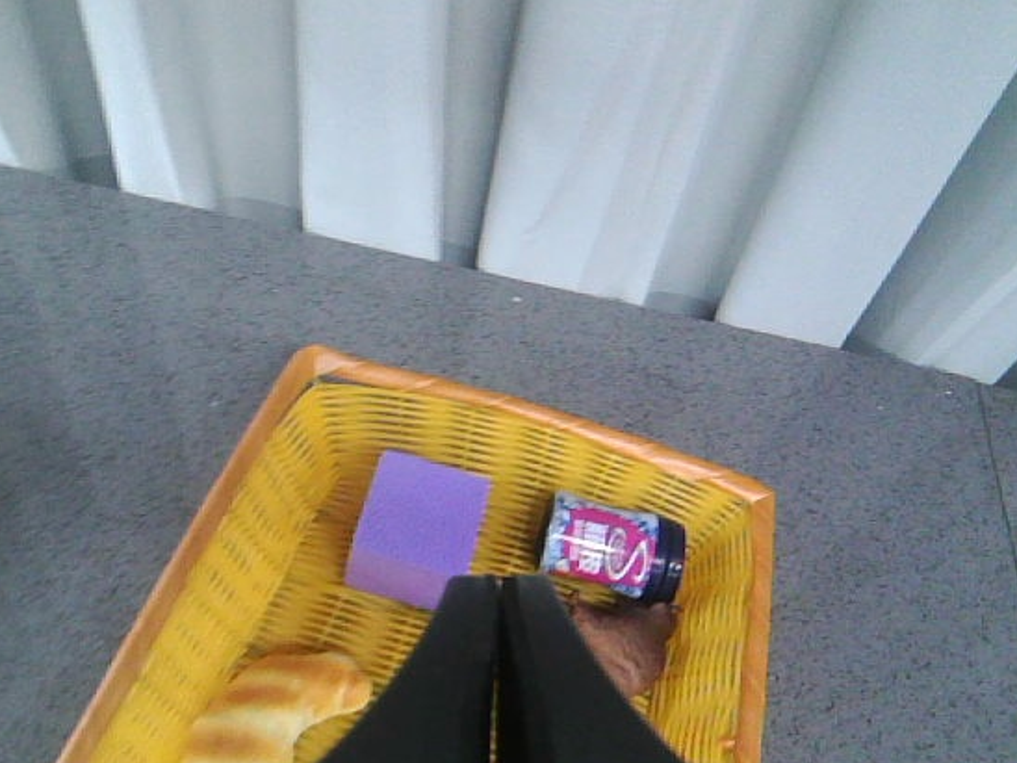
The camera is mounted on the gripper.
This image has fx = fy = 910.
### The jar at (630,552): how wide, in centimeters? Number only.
4.3

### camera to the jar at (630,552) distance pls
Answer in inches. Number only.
19.7

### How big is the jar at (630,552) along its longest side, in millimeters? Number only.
77

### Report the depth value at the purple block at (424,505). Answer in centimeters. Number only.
47.3

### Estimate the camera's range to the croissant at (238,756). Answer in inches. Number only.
16.1

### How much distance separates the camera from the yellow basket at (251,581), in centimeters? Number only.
47.4

